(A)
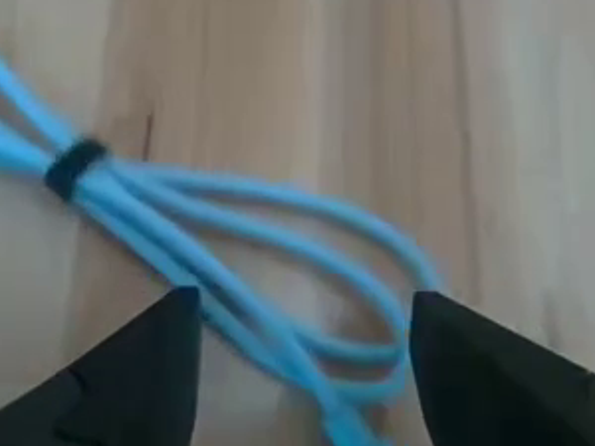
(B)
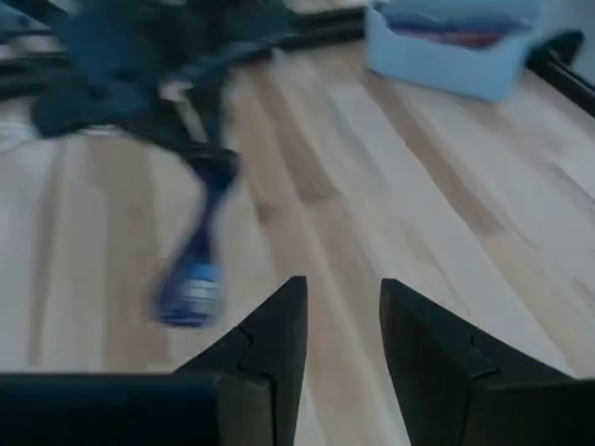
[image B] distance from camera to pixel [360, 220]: 365mm
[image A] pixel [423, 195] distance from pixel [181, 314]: 61mm
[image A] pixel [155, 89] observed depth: 123mm
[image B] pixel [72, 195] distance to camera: 397mm
